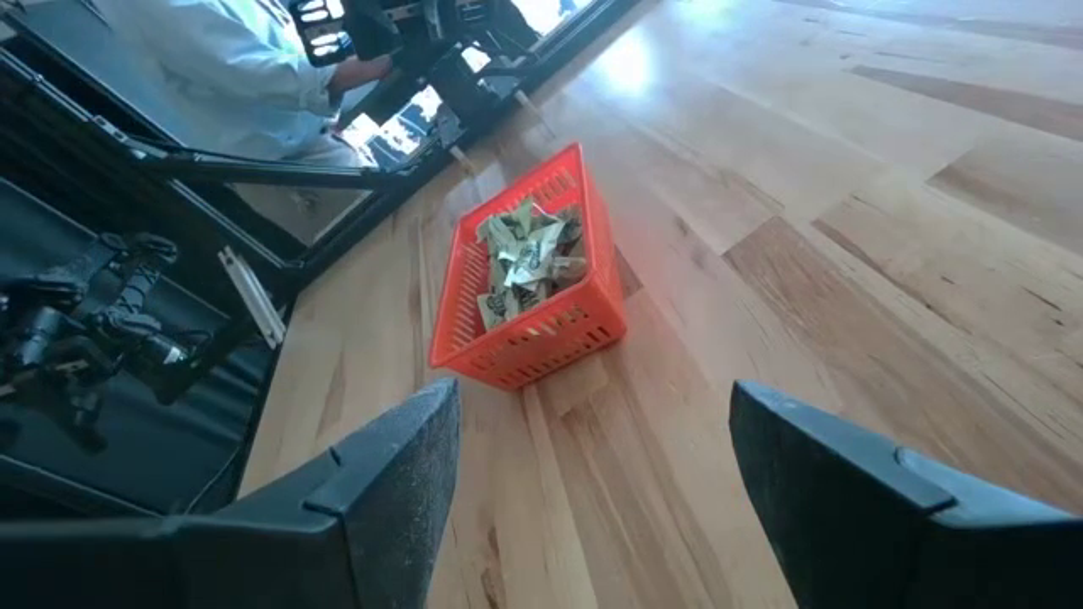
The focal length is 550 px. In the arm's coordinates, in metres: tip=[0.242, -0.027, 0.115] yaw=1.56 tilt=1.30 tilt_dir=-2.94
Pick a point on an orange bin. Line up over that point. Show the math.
Orange bin: at (572, 323)
Going straight down, the gripper lands: below the picture
Offset right in the picture: about -0.067 m
Offset up in the picture: about 0.147 m
Picture right, in the arm's axes = (cos(yaw), sin(yaw)) = (cos(1.56), sin(1.56)) = (0.011, 1.000)
Picture up, in the arm's axes = (-sin(yaw), cos(yaw)) = (-1.000, 0.011)
Move = offset right * picture right + offset up * picture up = -0.067 * (0.011, 1.000) + 0.147 * (-1.000, 0.011) = (-0.148, -0.065) m
Target = tip + move = (0.242, -0.027) + (-0.148, -0.065) = (0.094, -0.092) m
Length of the move = sqrt((-0.148)^2 + (-0.065)^2) = 0.162 m
Lined up to begin with (within 0.02 m)? 0.162 >= 0.02, so no
